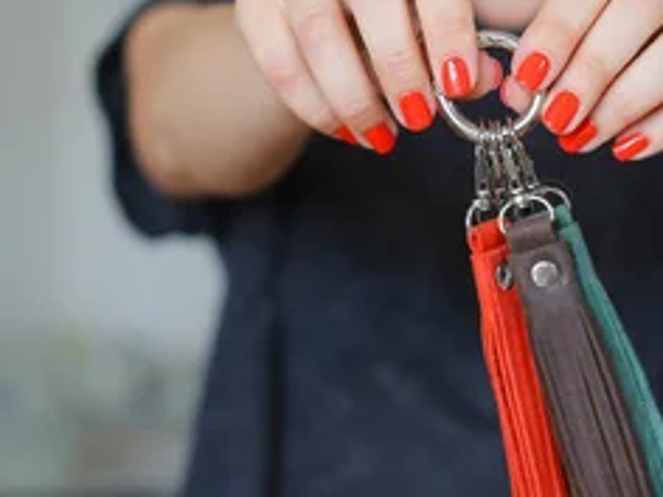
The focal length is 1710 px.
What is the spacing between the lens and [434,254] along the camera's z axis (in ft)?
2.58

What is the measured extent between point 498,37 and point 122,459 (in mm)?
1837

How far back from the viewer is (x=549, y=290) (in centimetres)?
49

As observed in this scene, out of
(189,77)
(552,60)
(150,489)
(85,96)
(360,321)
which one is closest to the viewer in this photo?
(552,60)

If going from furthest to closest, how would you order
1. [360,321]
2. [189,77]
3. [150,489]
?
[150,489], [360,321], [189,77]

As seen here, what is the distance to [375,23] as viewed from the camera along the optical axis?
48 centimetres

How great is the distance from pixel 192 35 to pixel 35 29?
1.91m

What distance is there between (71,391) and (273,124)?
1376 millimetres

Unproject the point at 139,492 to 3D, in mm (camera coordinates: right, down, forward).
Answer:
(-225, 288, 2060)

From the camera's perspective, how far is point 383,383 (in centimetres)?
78

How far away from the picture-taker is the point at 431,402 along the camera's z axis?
2.52 feet

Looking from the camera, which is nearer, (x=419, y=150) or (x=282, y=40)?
(x=282, y=40)

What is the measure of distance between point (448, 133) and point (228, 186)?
12cm

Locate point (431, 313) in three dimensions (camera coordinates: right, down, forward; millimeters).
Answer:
(46, 30, 780)

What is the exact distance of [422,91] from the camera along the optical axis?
0.48m

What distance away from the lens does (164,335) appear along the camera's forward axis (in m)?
2.55

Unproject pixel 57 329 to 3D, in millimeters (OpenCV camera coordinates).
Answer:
(-384, 114, 2465)

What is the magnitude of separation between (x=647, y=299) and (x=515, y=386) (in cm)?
29

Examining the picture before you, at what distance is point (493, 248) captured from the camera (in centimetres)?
50

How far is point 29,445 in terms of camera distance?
1.94 meters

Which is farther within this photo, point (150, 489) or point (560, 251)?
point (150, 489)

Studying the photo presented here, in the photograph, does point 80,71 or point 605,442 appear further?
point 80,71

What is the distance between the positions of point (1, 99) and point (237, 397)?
1.78 m
